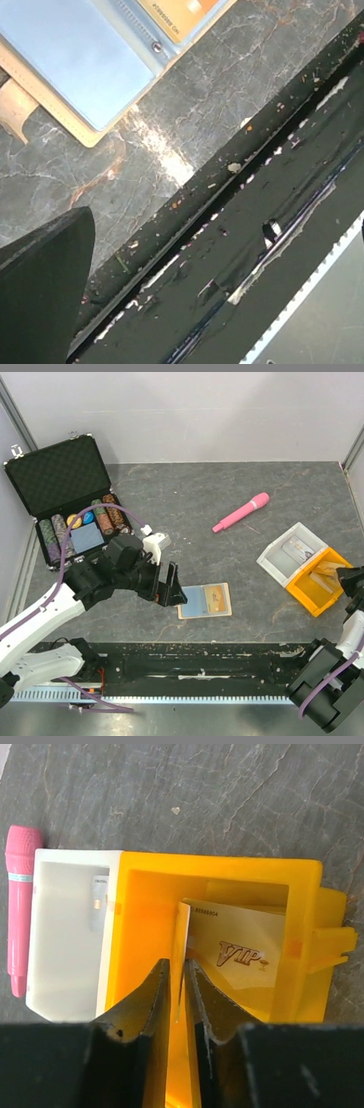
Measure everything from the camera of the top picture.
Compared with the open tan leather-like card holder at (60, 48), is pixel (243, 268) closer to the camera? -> no
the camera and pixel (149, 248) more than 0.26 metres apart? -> yes
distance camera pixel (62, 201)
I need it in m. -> around 0.305 metres
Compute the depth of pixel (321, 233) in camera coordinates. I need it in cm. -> around 40.5 centimetres
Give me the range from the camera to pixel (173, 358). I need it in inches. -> around 14.2 inches
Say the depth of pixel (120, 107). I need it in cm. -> around 30.2 centimetres
